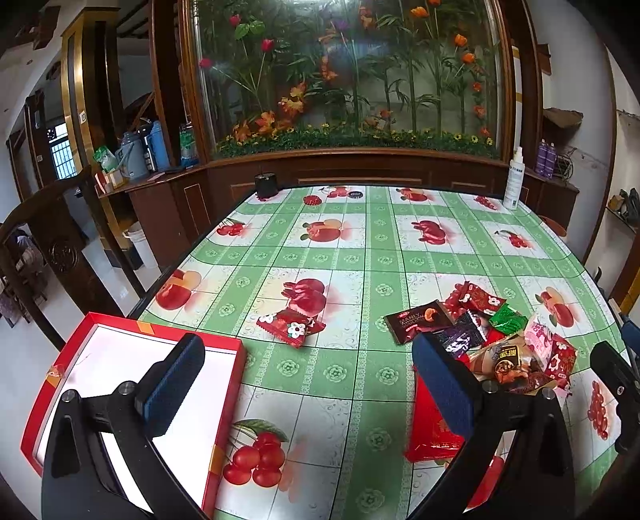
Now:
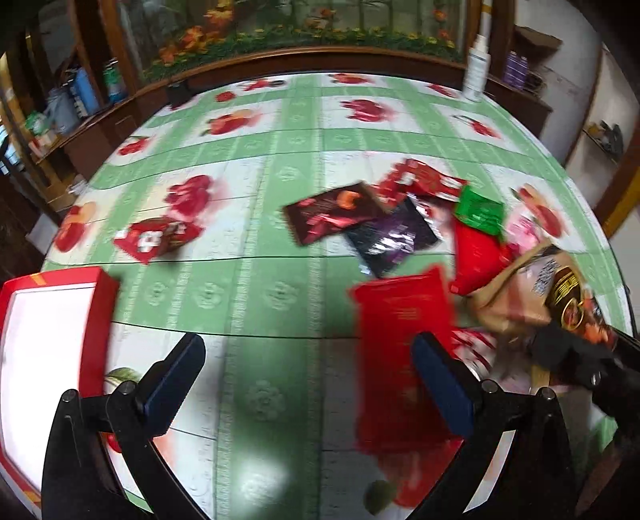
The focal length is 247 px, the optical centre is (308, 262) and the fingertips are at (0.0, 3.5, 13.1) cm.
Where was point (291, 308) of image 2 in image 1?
[395, 384]
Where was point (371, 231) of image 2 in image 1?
[444, 337]
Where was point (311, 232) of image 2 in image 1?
[406, 336]
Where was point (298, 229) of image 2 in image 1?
[396, 333]
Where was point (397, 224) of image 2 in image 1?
[459, 332]
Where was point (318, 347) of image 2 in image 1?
[413, 407]
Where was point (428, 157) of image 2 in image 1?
[478, 276]
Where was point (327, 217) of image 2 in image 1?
[416, 326]
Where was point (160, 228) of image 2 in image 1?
[302, 321]
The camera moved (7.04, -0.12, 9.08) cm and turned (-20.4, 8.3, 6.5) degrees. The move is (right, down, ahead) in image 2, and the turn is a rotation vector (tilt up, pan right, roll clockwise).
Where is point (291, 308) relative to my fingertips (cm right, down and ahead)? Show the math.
In image 1: (395, 384)
Lens distortion: too large to triangulate
Depth ≈ 15.5 cm
Right of the camera = (x − centre x) × depth / focal length = (291 − 308) × 15.5 / 247 = -1.1 cm
Down from the camera = (y − centre y) × depth / focal length = (308 − 262) × 15.5 / 247 = 2.9 cm
Offset = (right, down, depth) − fingertips = (-1.1, 2.9, 15.5) − (0.0, 3.5, 13.1) = (-1.1, -0.6, 2.4) cm
Between the fingers? no
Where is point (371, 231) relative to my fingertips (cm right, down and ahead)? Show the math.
In image 1: (444, 337)
Lens distortion: too large to triangulate
Depth ≈ 16.9 cm
Right of the camera ≈ 4.5 cm
Down from the camera ≈ -2.2 cm
Offset = (right, down, depth) − fingertips = (4.5, -2.2, 16.9) − (0.0, 3.5, 13.1) = (4.5, -5.7, 3.8) cm
Between the fingers? no
